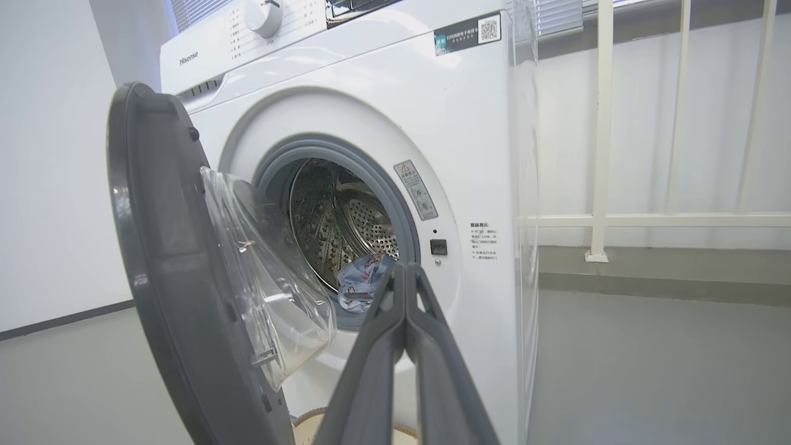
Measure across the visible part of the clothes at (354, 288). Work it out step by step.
Physical size ≈ 11.5 cm
Edge pixels: (343, 308), (375, 254)
Apparent size = √((375 - 343)² + (308 - 254)²) = 63 px
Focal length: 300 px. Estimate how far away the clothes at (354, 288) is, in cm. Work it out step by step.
Depth = focal length · physical size / apparent size = 300 · 11.5 / 63 = 54.8 cm
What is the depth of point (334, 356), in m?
0.545
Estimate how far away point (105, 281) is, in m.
1.298
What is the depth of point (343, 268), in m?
0.593
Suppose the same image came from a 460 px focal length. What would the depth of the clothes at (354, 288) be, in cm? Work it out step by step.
Depth = focal length · physical size / apparent size = 460 · 11.5 / 63 = 84.0 cm
